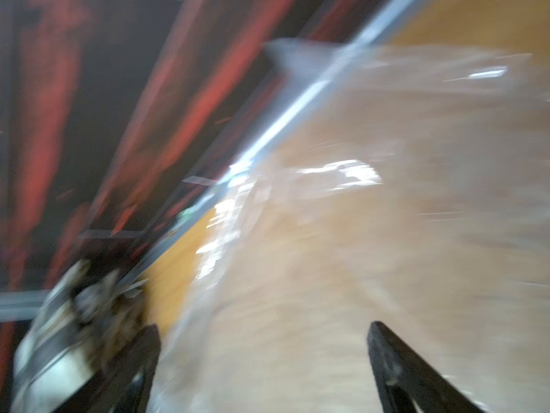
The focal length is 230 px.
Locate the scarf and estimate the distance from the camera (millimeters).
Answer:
(84, 314), 421 millimeters

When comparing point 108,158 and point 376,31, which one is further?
point 108,158

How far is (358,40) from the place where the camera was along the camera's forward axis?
0.245 meters

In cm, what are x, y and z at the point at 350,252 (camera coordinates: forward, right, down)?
(21.7, 6.8, 3.9)

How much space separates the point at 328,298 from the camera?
0.224m

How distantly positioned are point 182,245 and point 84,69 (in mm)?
300

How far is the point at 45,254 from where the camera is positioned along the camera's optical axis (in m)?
0.440

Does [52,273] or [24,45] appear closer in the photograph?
[24,45]

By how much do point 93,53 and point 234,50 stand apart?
130 millimetres

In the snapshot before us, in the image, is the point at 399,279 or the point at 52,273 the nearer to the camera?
the point at 399,279

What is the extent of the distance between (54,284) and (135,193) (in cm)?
46.5

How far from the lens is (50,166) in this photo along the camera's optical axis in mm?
273

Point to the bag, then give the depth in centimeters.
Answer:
(387, 214), 20.2 centimeters

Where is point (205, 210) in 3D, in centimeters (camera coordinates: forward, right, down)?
(40.1, -12.5, 0.6)

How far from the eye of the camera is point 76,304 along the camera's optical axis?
1.377ft

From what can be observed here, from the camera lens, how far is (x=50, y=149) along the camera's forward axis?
25.3 cm

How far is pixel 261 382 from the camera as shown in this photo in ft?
0.841

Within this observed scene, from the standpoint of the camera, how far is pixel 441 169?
18.4cm

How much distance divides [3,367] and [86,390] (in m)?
0.892
